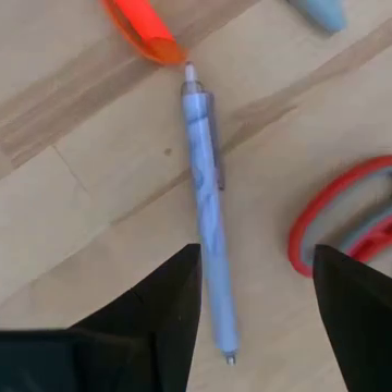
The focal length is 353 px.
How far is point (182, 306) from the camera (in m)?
0.07
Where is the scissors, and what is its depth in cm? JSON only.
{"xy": [383, 212], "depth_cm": 16.6}
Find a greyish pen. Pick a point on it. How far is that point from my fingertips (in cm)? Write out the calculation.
Where the fingertips would meet: pixel (255, 258), depth ≈ 10.9 cm
Greyish pen: pixel (207, 196), depth ≈ 16.0 cm
Ahead = object depth - fingertip depth = 16.0 - 10.9 = 5.1 cm
Right of the fingertips ≈ -1.7 cm
Down from the fingertips ≈ -1.9 cm
Total distance = √(ahead² + right² + down²) = √(5.1² + (-1.7)² + (-1.9)²) = 5.7 cm
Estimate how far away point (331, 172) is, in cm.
16.8
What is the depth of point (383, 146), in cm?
16.6
